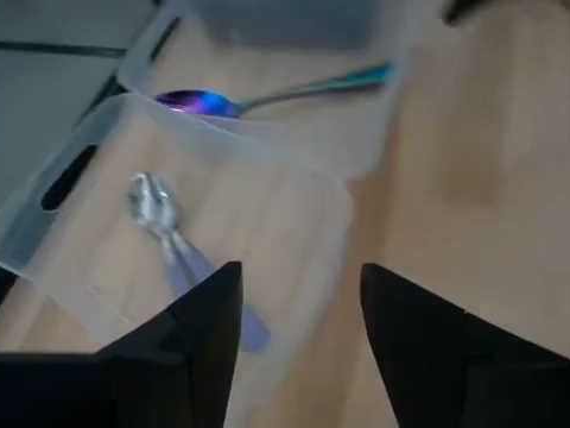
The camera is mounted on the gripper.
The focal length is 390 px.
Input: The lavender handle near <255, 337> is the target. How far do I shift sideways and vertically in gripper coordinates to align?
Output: left 2 centimeters / down 10 centimeters
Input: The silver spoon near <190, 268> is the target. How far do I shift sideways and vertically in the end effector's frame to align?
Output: left 7 centimeters / down 7 centimeters
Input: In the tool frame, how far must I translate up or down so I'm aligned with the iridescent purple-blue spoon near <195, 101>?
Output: up 4 centimeters
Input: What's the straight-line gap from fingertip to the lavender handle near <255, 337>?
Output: 14 centimeters
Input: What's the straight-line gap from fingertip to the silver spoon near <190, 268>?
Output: 18 centimeters
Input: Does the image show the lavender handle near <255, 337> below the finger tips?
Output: yes
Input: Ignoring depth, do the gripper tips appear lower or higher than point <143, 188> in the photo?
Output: lower
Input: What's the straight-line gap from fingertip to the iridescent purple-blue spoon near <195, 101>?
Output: 25 centimeters
